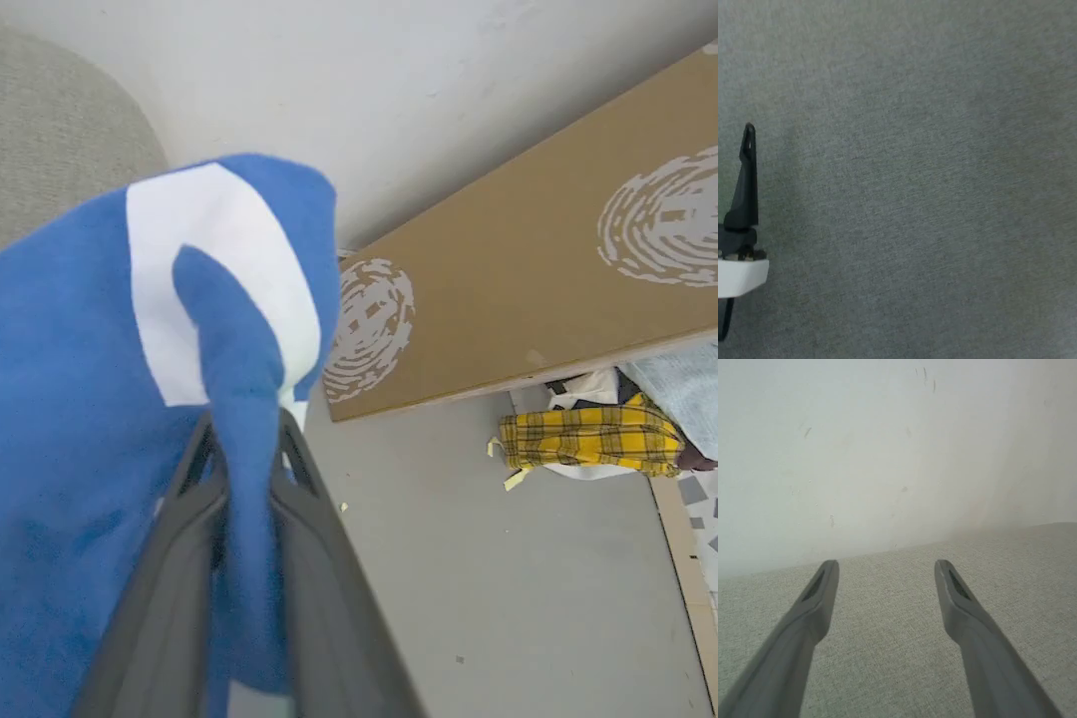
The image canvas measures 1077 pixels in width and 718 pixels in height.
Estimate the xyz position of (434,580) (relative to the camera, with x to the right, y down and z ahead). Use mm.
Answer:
(108, 326, 764)

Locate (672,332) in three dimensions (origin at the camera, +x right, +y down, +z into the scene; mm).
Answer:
(274, -24, 501)

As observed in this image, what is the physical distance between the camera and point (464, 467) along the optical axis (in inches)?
35.68

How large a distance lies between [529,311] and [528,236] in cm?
8.2

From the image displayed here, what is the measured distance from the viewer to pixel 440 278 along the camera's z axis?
652mm

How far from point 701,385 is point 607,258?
16.64 inches

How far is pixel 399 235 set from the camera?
689mm

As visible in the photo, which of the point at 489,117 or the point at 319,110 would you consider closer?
the point at 319,110

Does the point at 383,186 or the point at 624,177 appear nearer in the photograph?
the point at 624,177

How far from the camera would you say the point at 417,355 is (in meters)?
0.67

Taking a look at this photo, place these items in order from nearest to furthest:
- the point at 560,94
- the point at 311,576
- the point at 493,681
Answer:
the point at 311,576 < the point at 560,94 < the point at 493,681

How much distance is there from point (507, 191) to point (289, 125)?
0.847 feet

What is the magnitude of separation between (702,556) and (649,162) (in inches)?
46.04

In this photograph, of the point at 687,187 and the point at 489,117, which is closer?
the point at 687,187

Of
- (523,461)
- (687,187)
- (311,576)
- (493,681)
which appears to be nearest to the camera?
(311,576)

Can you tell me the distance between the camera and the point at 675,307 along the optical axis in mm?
498

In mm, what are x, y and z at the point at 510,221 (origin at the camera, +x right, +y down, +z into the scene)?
(165, -153, 596)

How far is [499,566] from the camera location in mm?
878

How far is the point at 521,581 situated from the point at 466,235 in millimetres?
608

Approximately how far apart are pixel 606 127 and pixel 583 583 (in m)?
0.84

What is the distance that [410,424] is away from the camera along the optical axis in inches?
33.42

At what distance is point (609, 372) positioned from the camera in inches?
36.40

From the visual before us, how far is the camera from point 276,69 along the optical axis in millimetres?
429
